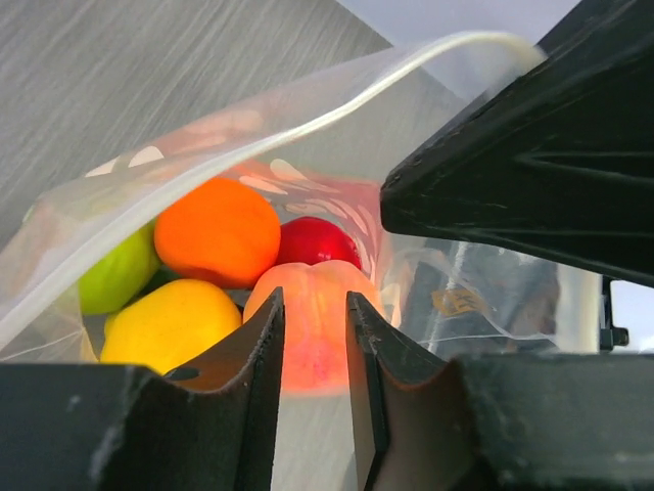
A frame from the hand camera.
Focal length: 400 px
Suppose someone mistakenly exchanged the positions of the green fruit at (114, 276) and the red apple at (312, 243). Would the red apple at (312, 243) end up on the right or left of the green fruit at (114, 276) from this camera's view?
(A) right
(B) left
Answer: (B) left
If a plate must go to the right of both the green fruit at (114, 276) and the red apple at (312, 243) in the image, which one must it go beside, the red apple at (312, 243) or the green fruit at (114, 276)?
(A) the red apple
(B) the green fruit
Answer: (A) the red apple
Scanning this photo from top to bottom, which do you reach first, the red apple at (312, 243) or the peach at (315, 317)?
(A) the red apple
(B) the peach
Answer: (A) the red apple
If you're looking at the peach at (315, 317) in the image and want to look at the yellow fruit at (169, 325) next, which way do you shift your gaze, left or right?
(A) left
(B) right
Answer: (A) left
